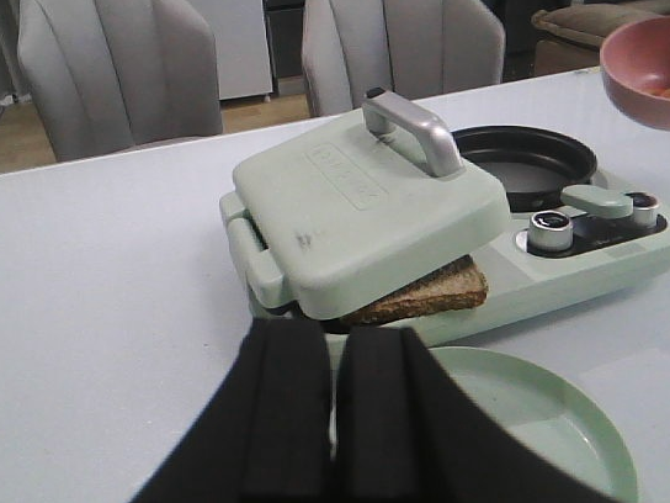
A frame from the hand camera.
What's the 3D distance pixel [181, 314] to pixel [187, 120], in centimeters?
124.8
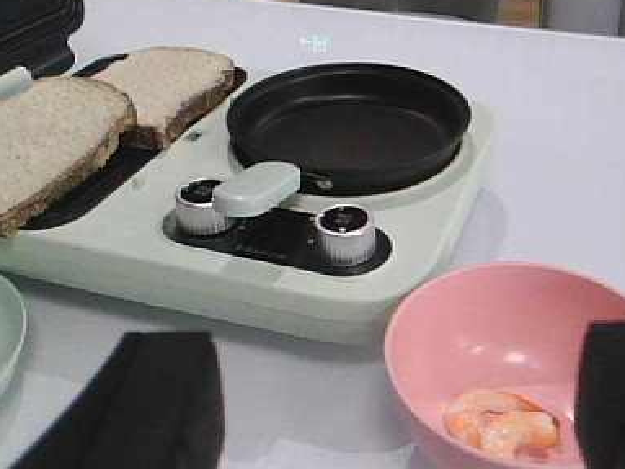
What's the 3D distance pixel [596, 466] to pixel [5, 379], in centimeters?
38.2
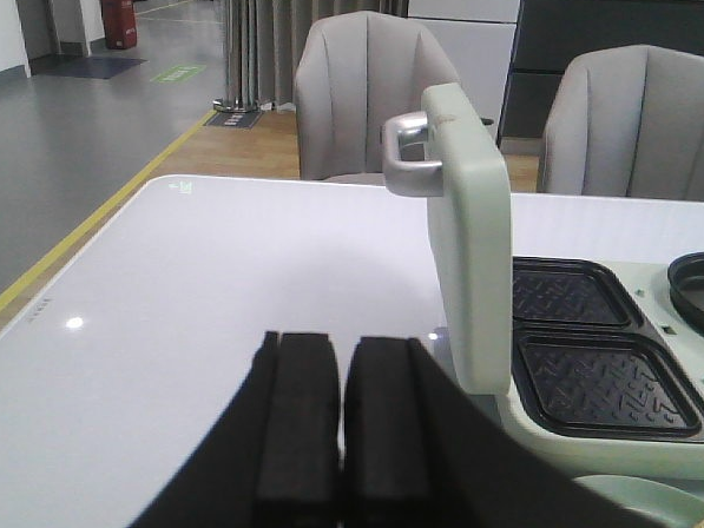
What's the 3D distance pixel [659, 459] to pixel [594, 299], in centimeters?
17.9
